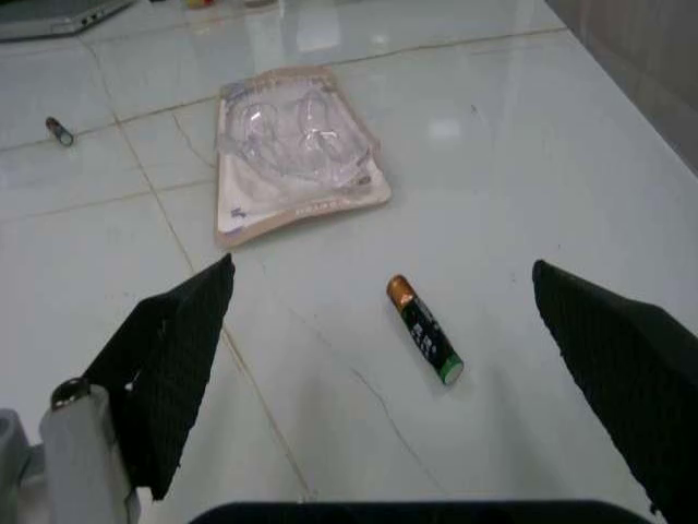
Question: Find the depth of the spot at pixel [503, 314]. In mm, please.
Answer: 139 mm

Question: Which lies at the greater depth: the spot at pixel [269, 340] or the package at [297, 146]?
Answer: The package at [297, 146]

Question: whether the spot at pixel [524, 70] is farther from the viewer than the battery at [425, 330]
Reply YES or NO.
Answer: YES

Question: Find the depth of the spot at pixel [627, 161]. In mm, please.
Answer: 192 mm

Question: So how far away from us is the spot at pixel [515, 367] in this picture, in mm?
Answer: 124 mm

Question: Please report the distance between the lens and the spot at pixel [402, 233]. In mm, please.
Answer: 174 mm

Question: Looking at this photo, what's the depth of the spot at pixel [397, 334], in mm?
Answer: 138 mm

